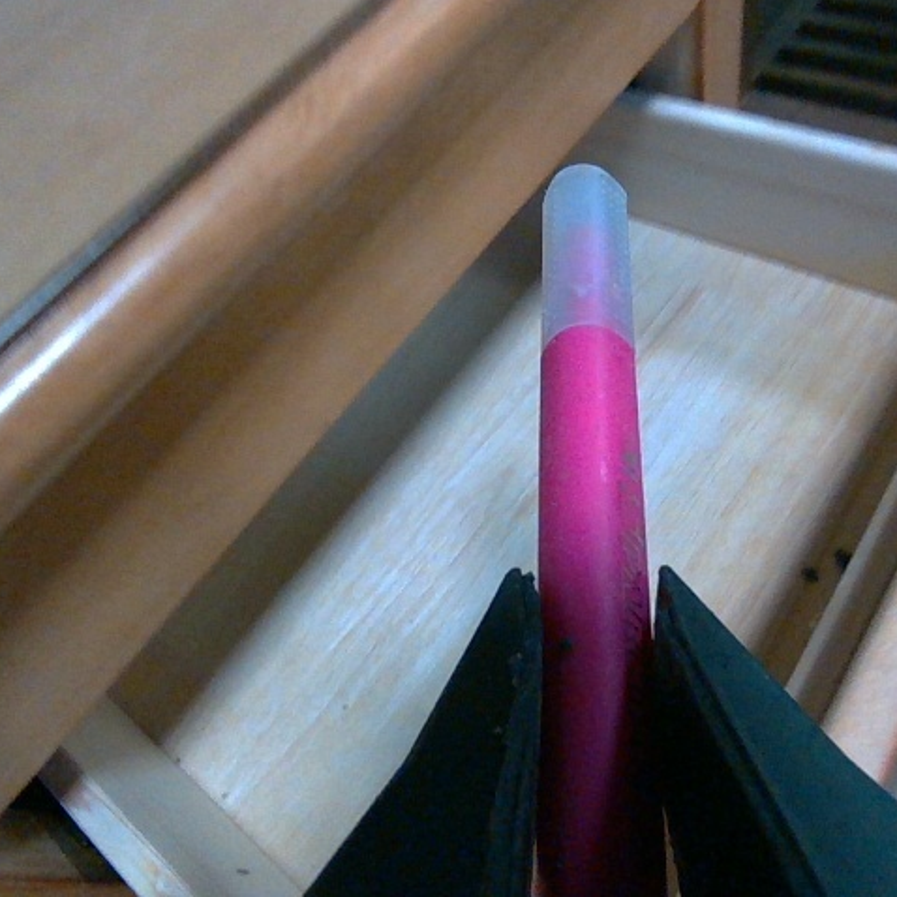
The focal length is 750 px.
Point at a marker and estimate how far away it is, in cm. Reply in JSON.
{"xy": [586, 468], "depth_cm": 10.4}
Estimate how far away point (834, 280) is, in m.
0.34
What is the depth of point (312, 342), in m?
0.20
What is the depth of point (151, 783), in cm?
25.4
